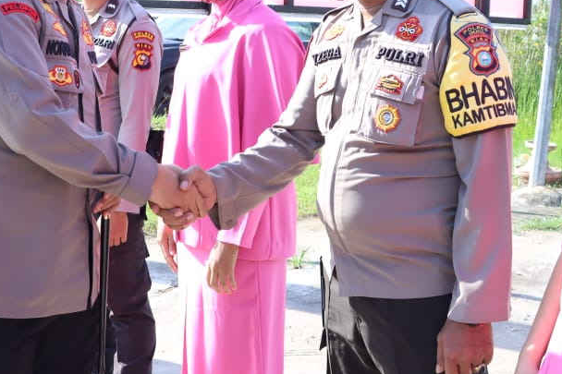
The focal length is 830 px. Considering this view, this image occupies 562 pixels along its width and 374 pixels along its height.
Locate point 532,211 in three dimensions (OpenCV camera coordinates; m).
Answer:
(2.46, 0.24, 8.45)

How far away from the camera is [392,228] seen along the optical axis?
7.46 feet

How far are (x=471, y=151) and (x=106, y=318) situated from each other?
1174 millimetres

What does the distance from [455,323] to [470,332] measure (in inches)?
1.7

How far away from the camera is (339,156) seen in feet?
7.78

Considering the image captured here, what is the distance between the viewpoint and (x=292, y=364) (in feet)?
15.0

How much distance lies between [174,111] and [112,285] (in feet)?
3.15

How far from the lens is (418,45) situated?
7.41ft

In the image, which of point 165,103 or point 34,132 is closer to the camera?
point 34,132

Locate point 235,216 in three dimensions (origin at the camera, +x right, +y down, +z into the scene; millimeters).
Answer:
(-153, 97, 2768)

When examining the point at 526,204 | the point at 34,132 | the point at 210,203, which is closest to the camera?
the point at 34,132

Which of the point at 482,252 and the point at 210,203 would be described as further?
the point at 210,203

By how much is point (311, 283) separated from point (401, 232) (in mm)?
3777

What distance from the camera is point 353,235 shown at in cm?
233

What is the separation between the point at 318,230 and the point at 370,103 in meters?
5.26

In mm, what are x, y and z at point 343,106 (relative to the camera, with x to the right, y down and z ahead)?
(179, -234, 2436)

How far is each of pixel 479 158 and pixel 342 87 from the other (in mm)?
490

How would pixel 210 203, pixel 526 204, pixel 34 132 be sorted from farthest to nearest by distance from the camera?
pixel 526 204
pixel 210 203
pixel 34 132

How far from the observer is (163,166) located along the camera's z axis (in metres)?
2.60

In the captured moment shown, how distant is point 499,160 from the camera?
219 cm

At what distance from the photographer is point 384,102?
226 cm

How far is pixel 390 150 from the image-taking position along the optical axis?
2.28 m

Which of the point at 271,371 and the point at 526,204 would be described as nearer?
the point at 271,371
